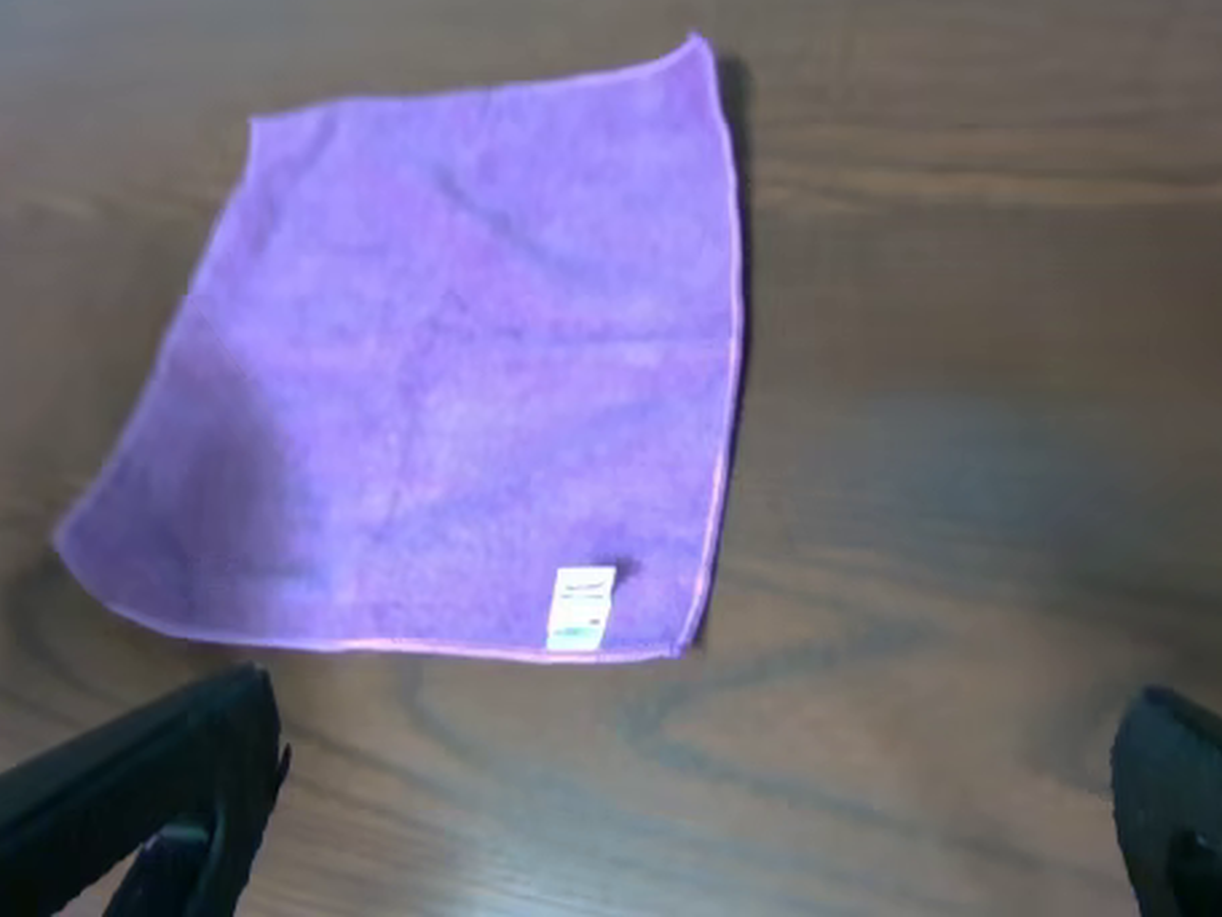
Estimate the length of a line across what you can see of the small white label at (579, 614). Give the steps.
Actual span: about 3.1 cm
Edge pixels: (573, 651), (587, 566)
Span in the image = sqrt((587 - 573)^2 + (651 - 566)^2) = 86 px
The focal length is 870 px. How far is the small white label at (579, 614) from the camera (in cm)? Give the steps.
Distance from the camera = focal length * actual span / span in the image = 870 * 3.1 / 86 = 31.4 cm
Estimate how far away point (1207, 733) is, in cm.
8.1
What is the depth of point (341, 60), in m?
0.508
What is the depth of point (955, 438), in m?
0.325
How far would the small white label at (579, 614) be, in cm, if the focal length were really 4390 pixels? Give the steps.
Distance from the camera = focal length * actual span / span in the image = 4390 * 3.1 / 86 = 158.2 cm
